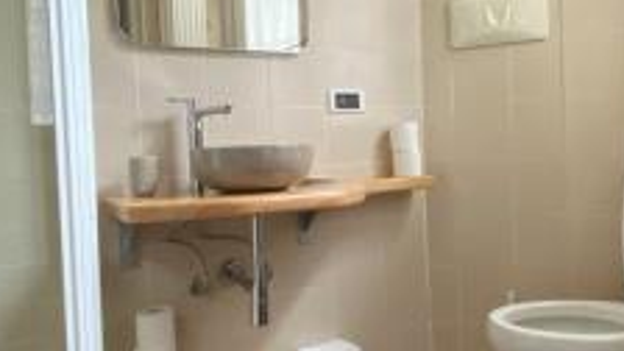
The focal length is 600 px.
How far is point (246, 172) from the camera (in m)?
1.594
